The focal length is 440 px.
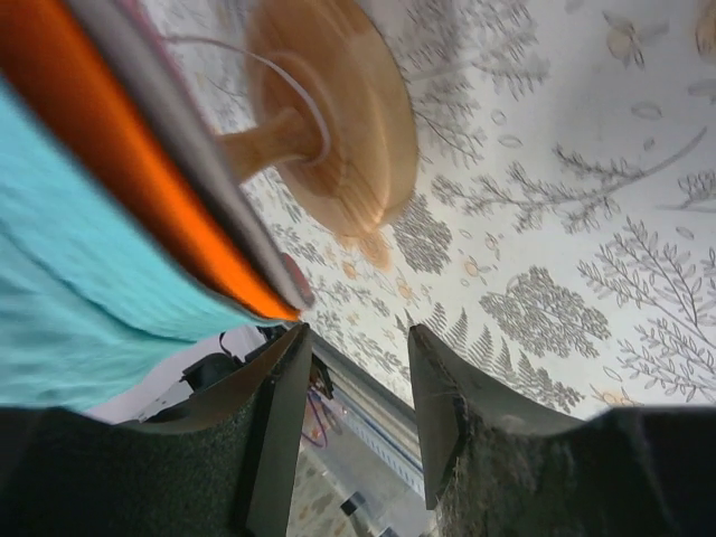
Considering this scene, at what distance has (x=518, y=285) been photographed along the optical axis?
0.754 ft

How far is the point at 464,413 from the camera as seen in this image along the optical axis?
0.074 m

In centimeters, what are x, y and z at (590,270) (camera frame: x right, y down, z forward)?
(10.0, -0.2, 19.1)

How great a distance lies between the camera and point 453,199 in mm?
237

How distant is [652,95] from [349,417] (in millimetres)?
543

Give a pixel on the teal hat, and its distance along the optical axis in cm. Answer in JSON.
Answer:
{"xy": [90, 281], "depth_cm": 17.0}

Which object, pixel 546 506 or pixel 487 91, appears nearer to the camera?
pixel 546 506

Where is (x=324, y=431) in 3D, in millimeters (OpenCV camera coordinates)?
(-66, 283, 785)

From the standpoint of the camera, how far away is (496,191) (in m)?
0.211

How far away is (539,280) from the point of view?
0.711 feet

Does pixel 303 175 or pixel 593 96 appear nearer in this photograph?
pixel 593 96

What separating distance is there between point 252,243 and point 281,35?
0.146 metres

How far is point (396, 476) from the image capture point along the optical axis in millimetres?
587

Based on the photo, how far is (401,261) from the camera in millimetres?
310

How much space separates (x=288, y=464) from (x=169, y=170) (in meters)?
0.105

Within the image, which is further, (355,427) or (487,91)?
(355,427)

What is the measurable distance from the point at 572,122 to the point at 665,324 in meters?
0.090

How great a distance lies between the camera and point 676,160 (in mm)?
144
